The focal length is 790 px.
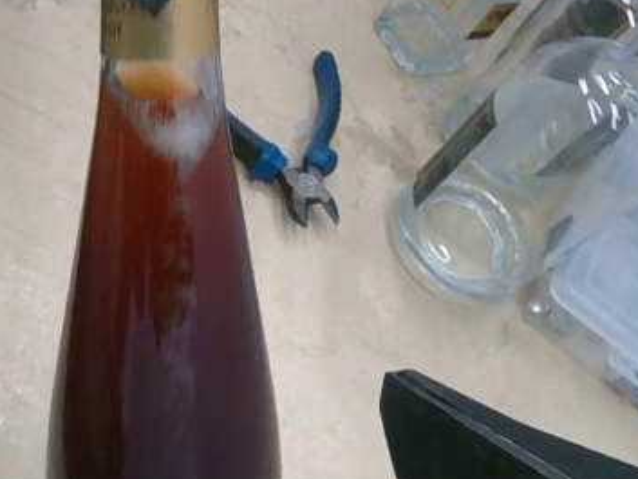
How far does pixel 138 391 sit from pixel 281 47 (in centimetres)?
41.4

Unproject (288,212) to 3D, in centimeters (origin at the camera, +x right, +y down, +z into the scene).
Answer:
(-2.1, -1.7, 48.6)

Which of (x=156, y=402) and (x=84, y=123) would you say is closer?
(x=156, y=402)

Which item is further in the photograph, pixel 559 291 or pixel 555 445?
pixel 559 291

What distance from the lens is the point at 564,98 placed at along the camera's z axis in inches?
16.39

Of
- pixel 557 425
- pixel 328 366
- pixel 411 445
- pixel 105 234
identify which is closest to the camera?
pixel 411 445

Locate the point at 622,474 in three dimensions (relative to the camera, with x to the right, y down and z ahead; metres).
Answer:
(0.033, 0.026, 0.097)

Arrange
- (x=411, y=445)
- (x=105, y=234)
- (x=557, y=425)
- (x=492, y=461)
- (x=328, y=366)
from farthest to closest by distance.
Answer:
(x=557, y=425) → (x=328, y=366) → (x=105, y=234) → (x=411, y=445) → (x=492, y=461)

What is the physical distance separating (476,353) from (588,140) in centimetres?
14.8

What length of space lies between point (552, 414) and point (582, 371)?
0.04 metres

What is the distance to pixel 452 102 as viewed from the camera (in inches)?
24.15

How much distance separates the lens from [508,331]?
515mm

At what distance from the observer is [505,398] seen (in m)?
0.49

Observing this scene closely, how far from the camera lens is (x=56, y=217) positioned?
0.41m

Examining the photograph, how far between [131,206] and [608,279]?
15.78 inches

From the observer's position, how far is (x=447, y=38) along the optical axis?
58.1 centimetres

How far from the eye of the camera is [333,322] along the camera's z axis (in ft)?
1.50

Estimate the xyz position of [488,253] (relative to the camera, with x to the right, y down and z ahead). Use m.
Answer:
(0.095, 0.008, 0.482)

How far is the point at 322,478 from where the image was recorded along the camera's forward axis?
407 millimetres

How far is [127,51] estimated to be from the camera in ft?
0.57

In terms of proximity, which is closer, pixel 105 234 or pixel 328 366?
pixel 105 234

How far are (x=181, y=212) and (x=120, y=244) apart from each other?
0.02m

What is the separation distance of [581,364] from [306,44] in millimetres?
280
